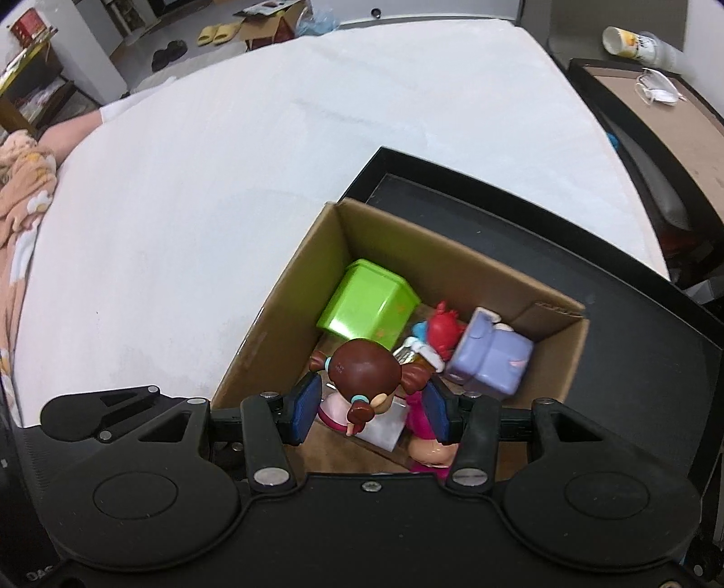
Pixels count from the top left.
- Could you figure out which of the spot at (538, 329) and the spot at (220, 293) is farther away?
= spot at (220, 293)
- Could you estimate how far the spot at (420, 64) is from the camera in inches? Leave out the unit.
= 14.5
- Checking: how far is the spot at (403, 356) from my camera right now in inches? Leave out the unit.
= 8.5
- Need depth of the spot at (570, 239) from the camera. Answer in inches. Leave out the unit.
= 9.8
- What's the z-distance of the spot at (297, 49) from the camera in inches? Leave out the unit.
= 16.3
